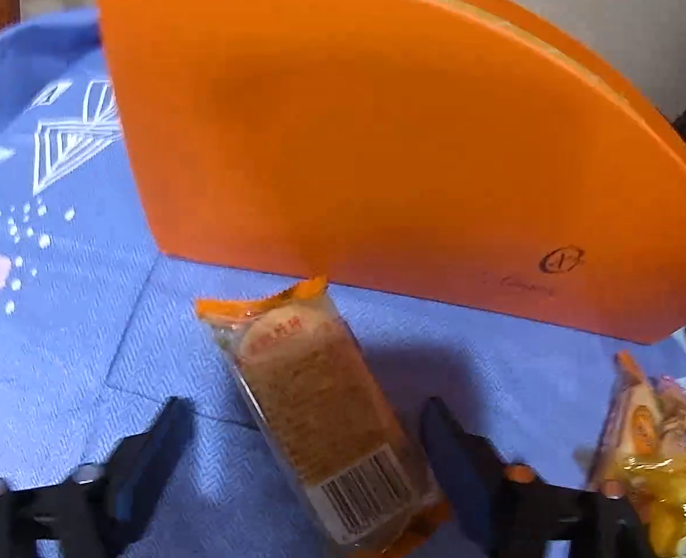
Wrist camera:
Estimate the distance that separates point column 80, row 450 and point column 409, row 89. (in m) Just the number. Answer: 0.154
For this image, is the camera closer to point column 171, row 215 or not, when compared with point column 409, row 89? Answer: no
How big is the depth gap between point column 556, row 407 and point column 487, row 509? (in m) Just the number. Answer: 0.085
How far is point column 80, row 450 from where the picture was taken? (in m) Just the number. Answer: 0.092
